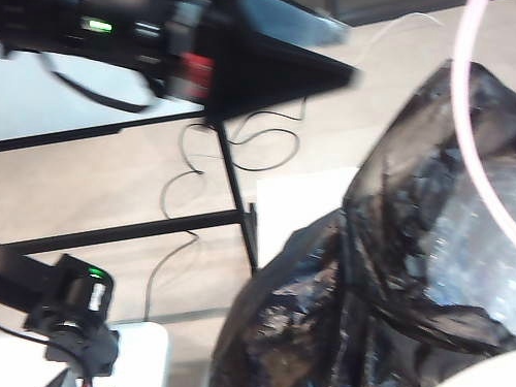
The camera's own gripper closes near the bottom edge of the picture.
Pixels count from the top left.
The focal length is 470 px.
* **TCP lateral offset to the bag @ 379,296:** 10.2 cm to the right
* **the bag @ 379,296 z-depth:** 30.4 cm
